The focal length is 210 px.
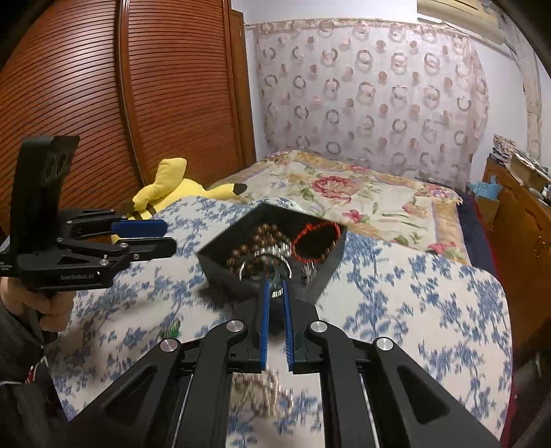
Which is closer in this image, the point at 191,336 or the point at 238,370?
the point at 238,370

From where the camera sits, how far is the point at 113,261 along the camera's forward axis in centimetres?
11.5

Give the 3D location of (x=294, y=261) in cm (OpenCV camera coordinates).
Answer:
(2.7, 3.8, 28.4)

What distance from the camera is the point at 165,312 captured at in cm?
22.7

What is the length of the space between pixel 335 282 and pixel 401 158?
76.37 inches

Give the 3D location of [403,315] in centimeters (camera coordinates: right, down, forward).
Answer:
(14.5, 9.3, 19.4)

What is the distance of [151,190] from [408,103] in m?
1.998

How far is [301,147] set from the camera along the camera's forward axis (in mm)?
2112

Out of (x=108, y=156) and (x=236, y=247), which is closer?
(x=236, y=247)

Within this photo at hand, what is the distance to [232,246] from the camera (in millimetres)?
273

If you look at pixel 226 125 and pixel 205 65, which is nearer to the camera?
pixel 205 65

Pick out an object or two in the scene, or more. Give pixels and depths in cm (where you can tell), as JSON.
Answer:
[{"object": "black box", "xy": [220, 265]}, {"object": "red cord bracelet", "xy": [315, 241]}, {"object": "brown bead bracelet", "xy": [262, 236]}, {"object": "pearl string", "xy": [265, 389]}, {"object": "yellow plush toy", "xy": [172, 186], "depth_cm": 66.8}]

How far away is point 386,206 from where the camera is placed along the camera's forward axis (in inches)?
35.89

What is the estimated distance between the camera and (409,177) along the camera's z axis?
66.96 inches

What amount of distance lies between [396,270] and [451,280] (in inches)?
3.62

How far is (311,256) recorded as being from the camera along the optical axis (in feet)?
0.941

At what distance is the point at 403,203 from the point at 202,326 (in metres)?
1.049

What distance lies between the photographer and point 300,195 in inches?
39.93
